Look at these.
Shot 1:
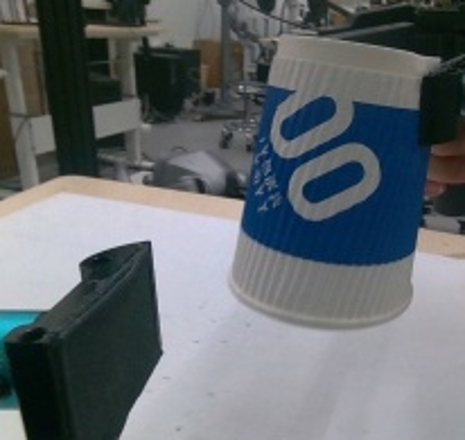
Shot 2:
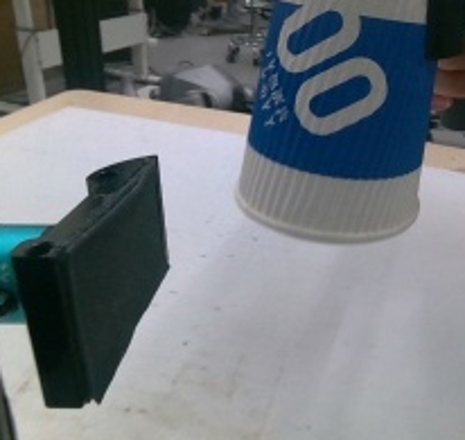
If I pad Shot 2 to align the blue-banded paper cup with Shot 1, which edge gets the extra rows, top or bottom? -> top
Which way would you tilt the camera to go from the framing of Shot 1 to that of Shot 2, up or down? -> down
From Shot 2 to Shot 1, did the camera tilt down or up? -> up
